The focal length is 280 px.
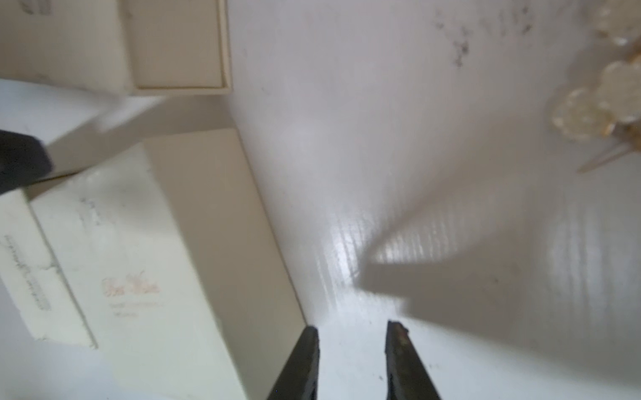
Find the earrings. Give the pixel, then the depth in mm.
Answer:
(627, 80), 55 mm

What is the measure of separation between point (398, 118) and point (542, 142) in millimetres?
37

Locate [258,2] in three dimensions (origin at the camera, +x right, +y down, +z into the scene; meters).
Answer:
(-0.019, -0.058, 0.087)

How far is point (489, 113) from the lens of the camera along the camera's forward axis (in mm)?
69

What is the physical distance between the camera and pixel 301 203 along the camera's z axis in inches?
4.09

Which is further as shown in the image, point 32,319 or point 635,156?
point 32,319

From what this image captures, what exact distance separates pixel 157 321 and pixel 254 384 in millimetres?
42

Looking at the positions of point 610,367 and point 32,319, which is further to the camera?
point 32,319

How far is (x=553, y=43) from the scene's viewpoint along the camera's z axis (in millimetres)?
60

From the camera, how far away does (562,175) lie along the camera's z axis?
0.066 metres

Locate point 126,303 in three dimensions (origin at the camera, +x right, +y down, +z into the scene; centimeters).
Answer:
(-7.4, 3.7, 11.8)

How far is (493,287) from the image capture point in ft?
0.273

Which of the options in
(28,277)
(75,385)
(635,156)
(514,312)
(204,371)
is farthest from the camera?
(75,385)

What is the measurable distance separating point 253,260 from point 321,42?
72mm

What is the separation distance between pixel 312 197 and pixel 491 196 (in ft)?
0.185

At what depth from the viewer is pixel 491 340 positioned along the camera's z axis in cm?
8.9

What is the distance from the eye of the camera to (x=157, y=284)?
0.102 metres

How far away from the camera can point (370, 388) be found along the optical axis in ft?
0.386
